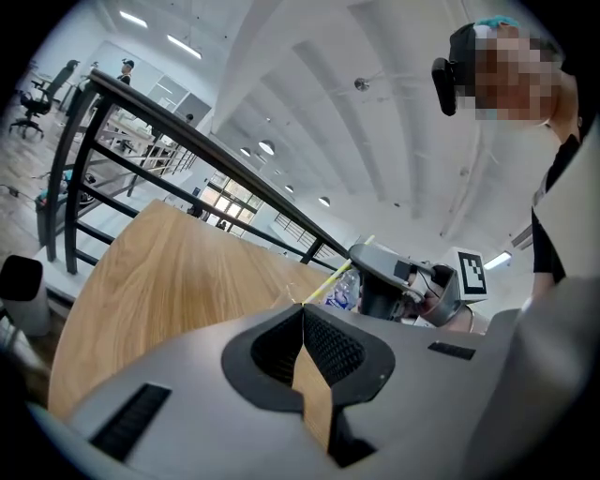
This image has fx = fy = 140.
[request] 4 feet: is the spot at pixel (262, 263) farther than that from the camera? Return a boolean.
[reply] false
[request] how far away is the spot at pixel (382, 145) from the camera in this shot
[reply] 9.7 feet
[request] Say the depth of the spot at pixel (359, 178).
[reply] 15.9 feet
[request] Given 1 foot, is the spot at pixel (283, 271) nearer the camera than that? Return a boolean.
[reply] false
